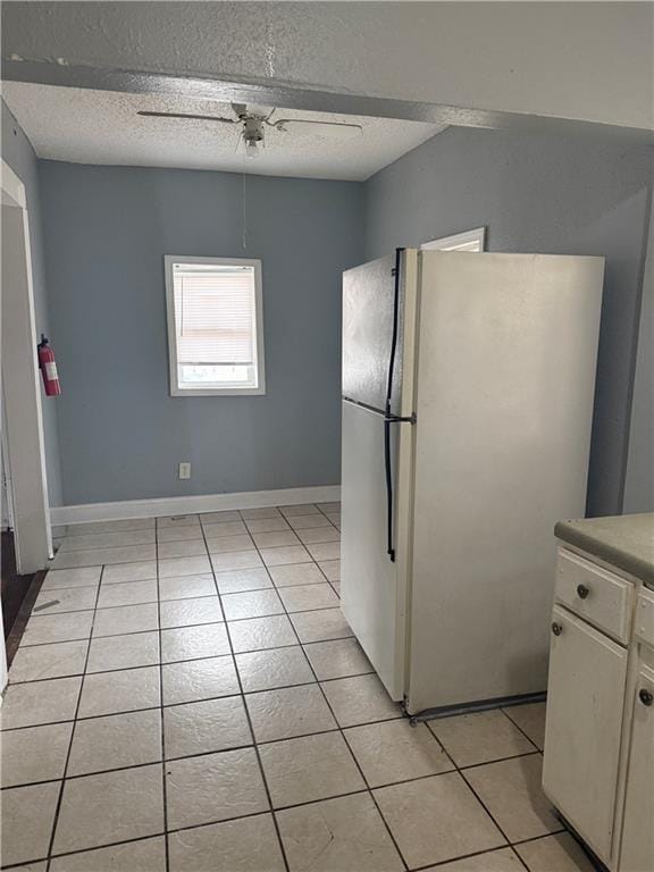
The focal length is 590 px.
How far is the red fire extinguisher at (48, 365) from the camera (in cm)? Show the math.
Endpoints: (41, 335), (55, 396)
Actual span ~ 38.1 cm
Span in the image = sqrt((55 - 41)**2 + (396 - 335)**2) = 63 px
Distance from the camera = focal length * actual span / span in the image = 590 * 38.1 / 63 = 356.8 cm
